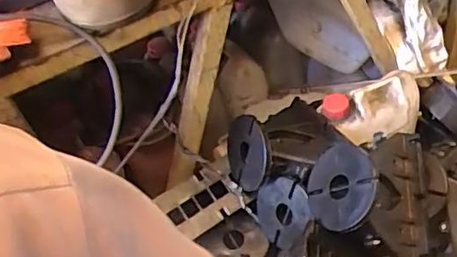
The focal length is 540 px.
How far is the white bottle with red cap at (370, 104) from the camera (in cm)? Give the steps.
Edges: (331, 121), (419, 100)
True span ≈ 16.1 cm
Apparent span = sqrt((419 - 331)^2 + (121 - 100)^2) = 90 px
Depth = focal length * true span / apparent span = 540 * 16.1 / 90 = 96.6 cm
